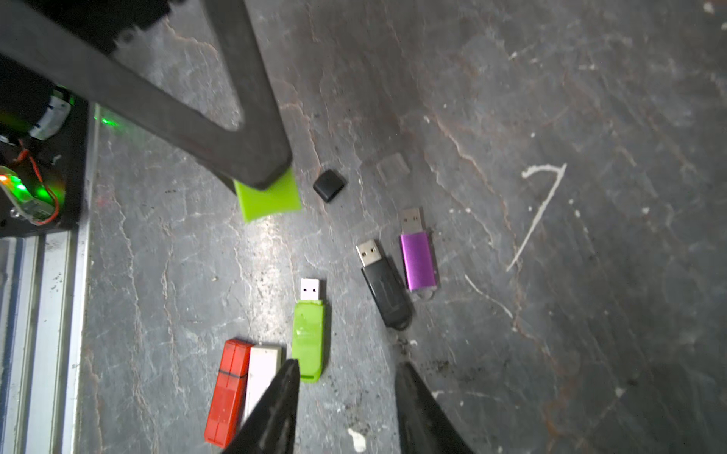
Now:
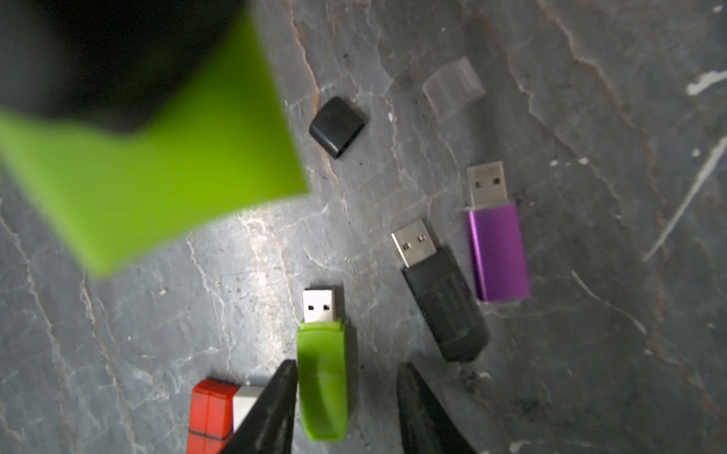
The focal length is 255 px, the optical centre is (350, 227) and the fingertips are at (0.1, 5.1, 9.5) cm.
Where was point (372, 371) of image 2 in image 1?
[341, 337]
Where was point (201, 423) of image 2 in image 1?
[228, 365]
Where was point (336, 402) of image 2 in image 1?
[313, 352]
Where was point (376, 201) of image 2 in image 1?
[349, 228]
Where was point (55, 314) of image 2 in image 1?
[142, 291]
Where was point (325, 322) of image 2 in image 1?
[313, 300]
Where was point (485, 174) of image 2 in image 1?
[409, 214]
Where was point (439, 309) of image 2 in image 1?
[381, 292]
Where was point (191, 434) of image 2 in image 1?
[219, 374]
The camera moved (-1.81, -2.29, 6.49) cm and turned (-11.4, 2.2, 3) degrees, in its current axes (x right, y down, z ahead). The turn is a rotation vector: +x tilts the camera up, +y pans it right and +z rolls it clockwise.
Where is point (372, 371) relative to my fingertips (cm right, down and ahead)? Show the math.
In image 1: (341, 337)
Lens distortion: small
Without the rotation = (341, 337) rotated by (11.4, -2.2, -3) degrees = (336, 282)
Parallax in y = 282 - 371 = -89 px
Pixels from centre = 282 - 227 = 55 px
Depth = (focal length × move down - pixels from centre × move ahead) / parallax = (255 × (-2.29) - 55 × 6.49) / (-89) = (-583.95 - 356.95) / (-89) = -940.9 / (-89) = 10.6 cm
Right of the camera ≈ 0.9 cm
Down from the camera ≈ 5.6 cm
Offset = (right, down, depth) - fingertips = (0.9, 5.6, 10.6) - (0.1, 5.1, 9.5) = (0.8, 0.5, 1.1) cm
Is that point where the fingertips would close? maybe
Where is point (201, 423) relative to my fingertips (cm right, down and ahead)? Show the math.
In image 1: (228, 365)
Lens distortion: small
Without the rotation = (228, 365) rotated by (11.4, -2.2, -3) degrees = (232, 313)
Parallax in y = 313 - 423 = -110 px
Pixels from centre = 313 - 227 = 86 px
Depth = (focal length × move down - pixels from centre × move ahead) / parallax = (255 × (-2.29) - 86 × 6.49) / (-110) = (-583.95 - 558.14) / (-110) = -1142.09 / (-110) = 10.4 cm
Right of the camera ≈ -6.1 cm
Down from the camera ≈ 7.5 cm
Offset = (right, down, depth) - fingertips = (-6.1, 7.5, 10.4) - (0.1, 5.1, 9.5) = (-6.2, 2.4, 0.9) cm
Is that point where the fingertips would close? no
